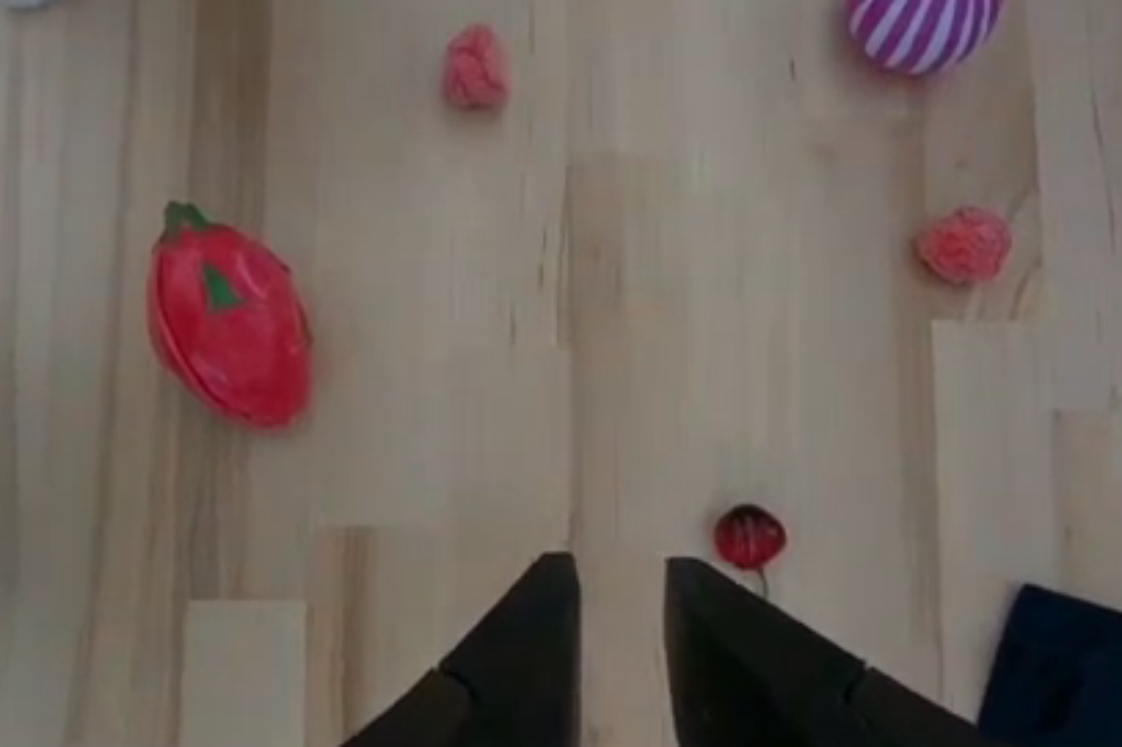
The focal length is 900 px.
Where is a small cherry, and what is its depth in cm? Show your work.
Pixel: (753, 536)
Endpoints: (720, 516), (774, 559)
Size in the image = √((774 − 720)² + (559 − 516)²) = 69 px
True size ≈ 2.4 cm
Distance from the camera = focal length × true size ÷ size in the image = 900 × 2.4 ÷ 69 = 31.3 cm
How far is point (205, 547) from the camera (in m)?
0.31
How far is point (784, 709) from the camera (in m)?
0.07
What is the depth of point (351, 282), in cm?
32.6
